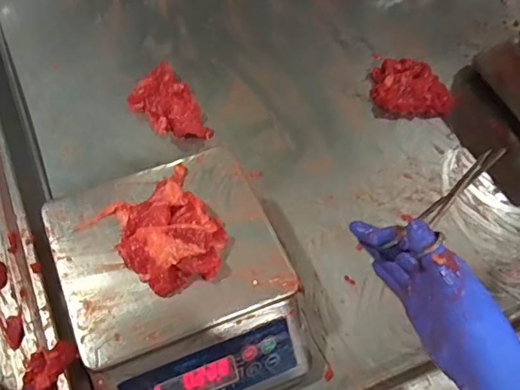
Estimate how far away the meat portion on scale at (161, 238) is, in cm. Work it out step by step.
Opposite edges: (76, 230), (182, 164)
Real size ≈ 12.6 cm
Apparent size = √((182 - 76)² + (230 - 164)²) = 125 px
Focal length ≈ 480 px
Distance from the camera = focal length · real size / apparent size = 480 · 12.6 / 125 = 48.4 cm
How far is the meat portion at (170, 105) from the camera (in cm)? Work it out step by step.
Opposite edges: (149, 72), (210, 138)
Real size ≈ 13.4 cm
Apparent size = √((210 - 149)² + (138 - 72)²) = 90 px
Distance from the camera = focal length · real size / apparent size = 480 · 13.4 / 90 = 71.5 cm
